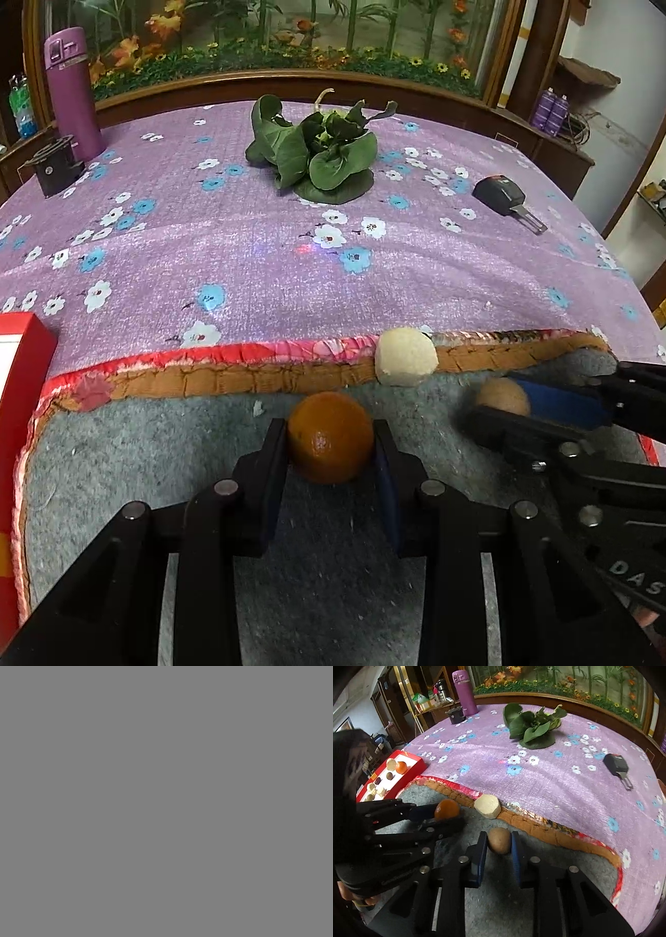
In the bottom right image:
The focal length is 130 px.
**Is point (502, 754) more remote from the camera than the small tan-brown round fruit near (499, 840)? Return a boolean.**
True

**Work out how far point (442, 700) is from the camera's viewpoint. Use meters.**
Around 1.144 meters.

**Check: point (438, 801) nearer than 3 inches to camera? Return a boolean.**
False

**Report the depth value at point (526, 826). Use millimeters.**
Around 135 millimeters.

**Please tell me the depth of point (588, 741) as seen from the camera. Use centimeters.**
Around 23.0 centimeters.

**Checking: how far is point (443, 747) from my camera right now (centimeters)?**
Around 29.6 centimeters.

